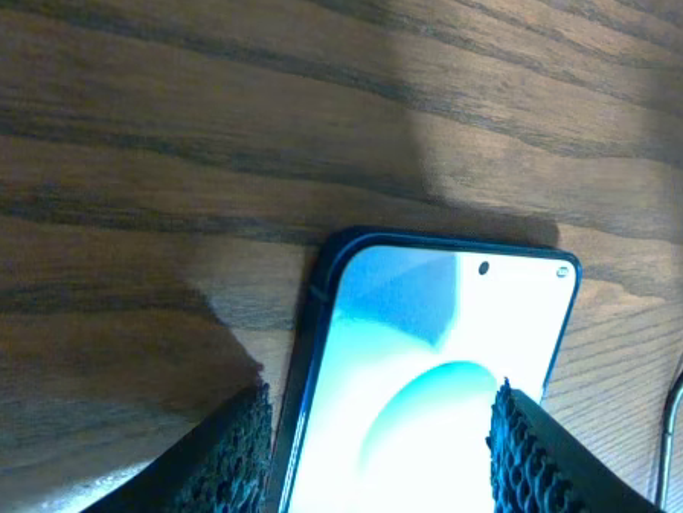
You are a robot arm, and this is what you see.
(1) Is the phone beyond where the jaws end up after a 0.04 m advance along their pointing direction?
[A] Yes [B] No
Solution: B
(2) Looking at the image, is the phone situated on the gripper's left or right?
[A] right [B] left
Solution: A
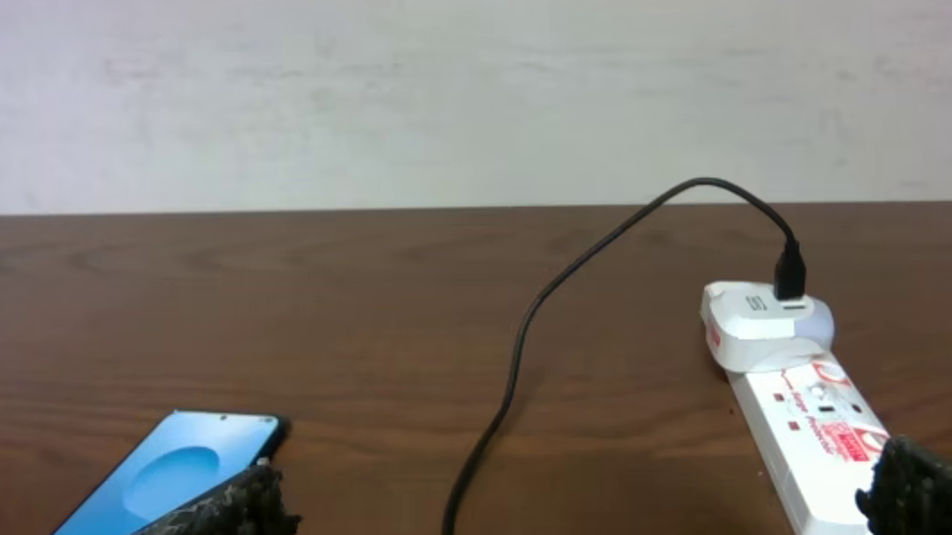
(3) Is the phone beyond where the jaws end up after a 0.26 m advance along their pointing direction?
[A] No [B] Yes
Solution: A
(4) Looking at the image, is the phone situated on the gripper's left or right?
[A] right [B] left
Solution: B
